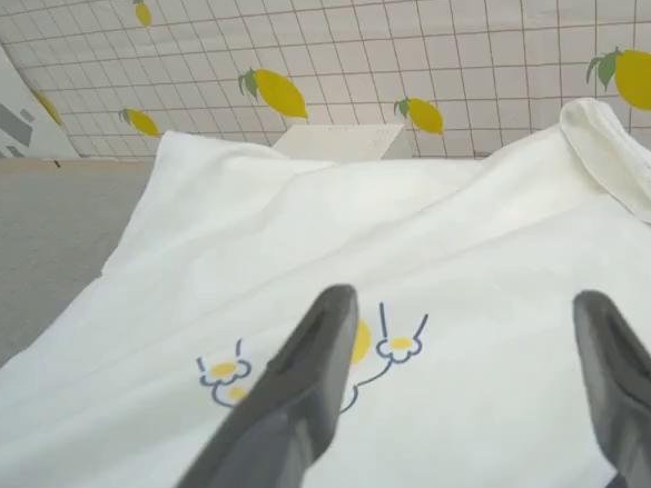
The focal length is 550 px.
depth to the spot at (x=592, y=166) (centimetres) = 26
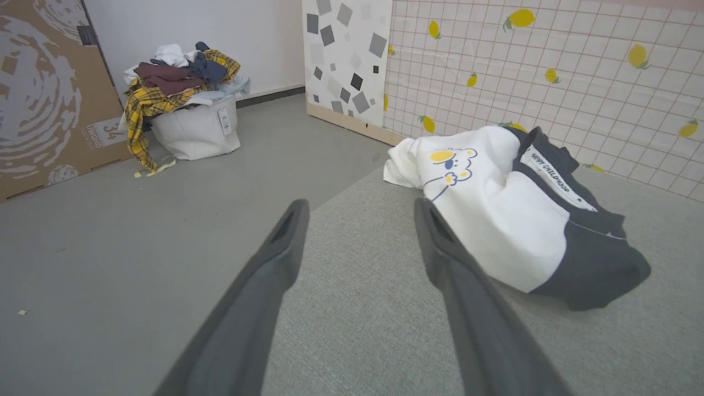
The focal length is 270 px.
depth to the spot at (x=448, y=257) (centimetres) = 8
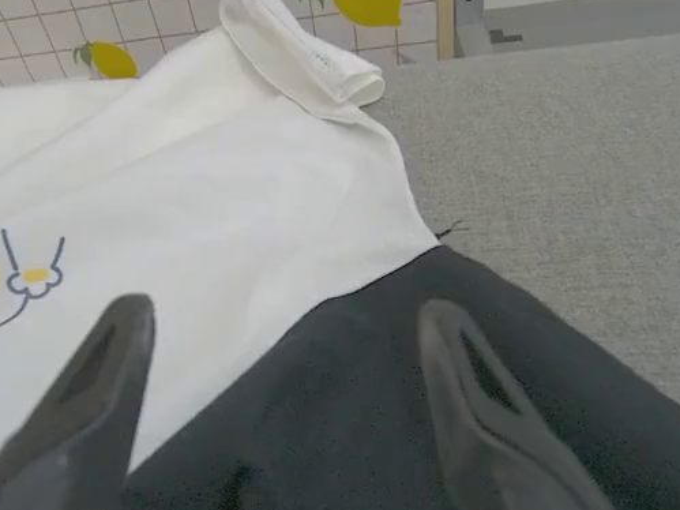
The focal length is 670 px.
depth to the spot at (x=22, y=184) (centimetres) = 25
